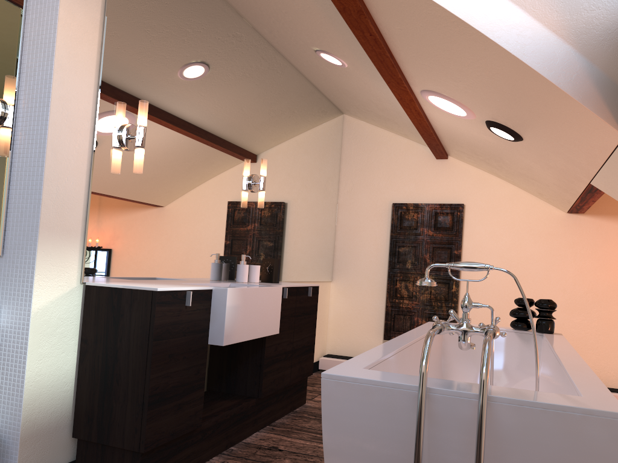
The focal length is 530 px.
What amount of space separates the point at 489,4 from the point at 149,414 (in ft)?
6.66

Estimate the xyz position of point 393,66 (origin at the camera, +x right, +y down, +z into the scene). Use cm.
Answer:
(44, -98, 280)

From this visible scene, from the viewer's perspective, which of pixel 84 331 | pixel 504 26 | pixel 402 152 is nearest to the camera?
pixel 504 26

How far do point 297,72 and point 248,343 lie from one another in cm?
226

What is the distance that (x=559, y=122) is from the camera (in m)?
2.40

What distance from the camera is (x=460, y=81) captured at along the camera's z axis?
103 inches

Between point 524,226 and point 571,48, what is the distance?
9.09 ft

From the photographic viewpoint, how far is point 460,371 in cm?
335

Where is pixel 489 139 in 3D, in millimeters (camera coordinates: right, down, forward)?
(1181, -741, 3494)

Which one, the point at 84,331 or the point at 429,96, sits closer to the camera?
the point at 84,331

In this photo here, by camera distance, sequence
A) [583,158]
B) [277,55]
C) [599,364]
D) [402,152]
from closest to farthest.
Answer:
[583,158] → [277,55] → [599,364] → [402,152]

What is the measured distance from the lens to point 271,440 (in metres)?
2.97

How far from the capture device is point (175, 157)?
109 inches

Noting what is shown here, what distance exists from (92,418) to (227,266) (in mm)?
1330

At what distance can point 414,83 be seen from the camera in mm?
3078

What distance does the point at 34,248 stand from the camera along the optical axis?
2.02 meters

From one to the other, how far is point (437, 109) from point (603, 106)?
1402 millimetres

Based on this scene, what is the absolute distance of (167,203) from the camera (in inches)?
107

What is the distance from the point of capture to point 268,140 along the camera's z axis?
378cm

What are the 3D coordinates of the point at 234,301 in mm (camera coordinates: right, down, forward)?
(-352, 231, 2526)

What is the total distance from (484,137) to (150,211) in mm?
2204

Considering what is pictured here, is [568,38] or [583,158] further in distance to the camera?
[583,158]

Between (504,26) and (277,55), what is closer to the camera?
(504,26)
